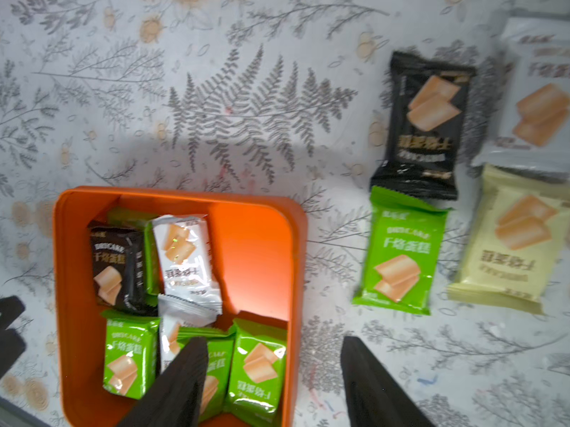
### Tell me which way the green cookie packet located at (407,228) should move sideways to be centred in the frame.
left

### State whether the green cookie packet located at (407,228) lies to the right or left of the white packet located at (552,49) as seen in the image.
left

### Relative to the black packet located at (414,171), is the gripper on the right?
Nope.

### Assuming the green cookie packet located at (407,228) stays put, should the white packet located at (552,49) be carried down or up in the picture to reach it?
down

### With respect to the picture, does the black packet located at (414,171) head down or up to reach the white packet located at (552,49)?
up

